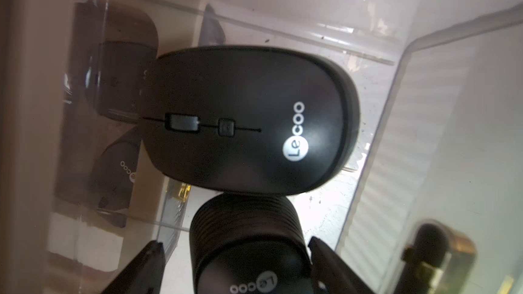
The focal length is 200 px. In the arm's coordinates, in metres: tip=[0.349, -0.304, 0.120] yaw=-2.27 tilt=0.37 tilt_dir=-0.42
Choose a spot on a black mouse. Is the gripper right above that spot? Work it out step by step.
Black mouse: pixel (250, 276)
Spot straight below the gripper: (233, 252)
Offset right in the picture: about 0.008 m
Offset up in the picture: about -0.006 m
Picture right, in the arm's axes = (cos(yaw), sin(yaw)) = (cos(-2.27), sin(-2.27)) = (-0.644, -0.765)
Picture up, in the arm's axes = (-sin(yaw), cos(yaw)) = (0.765, -0.644)
Move = offset right * picture right + offset up * picture up = 0.008 * (-0.644, -0.765) + (-0.006) * (0.765, -0.644) = (-0.010, -0.002) m
New position = tip + move = (0.349, -0.304) + (-0.010, -0.002) = (0.339, -0.306) m
Length of the move = sqrt((-0.010)^2 + (-0.002)^2) = 0.010 m
Lined up (within 0.02 m)? 0.010 < 0.02, so yes
